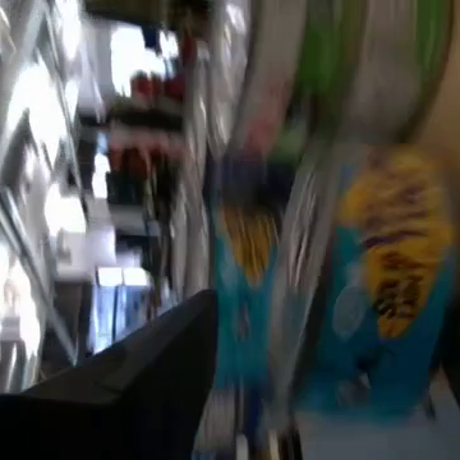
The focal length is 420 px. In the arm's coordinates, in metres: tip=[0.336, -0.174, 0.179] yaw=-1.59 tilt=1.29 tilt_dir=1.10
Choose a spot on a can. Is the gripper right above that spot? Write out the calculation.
Can: at (389, 294)
Spot straight below the gripper: (328, 303)
Error right in the image: about 0.019 m
Error up in the image: about 0.003 m
Image right, in the arm's axes = (cos(yaw), sin(yaw)) = (cos(-1.59), sin(-1.59)) = (-0.019, -1.000)
Image up, in the arm's axes = (-sin(yaw), cos(yaw)) = (1.000, -0.019)
Move = error right * image right + error up * image up = 0.019 * (-0.019, -1.000) + 0.003 * (1.000, -0.019) = (0.003, -0.019) m
Goal = tip + move = (0.336, -0.174) + (0.003, -0.019) = (0.339, -0.193) m
Distance to move = sqrt(0.003^2 + (-0.019)^2) = 0.019 m
Lined up (within 0.02 m)? 0.019 < 0.02, so yes
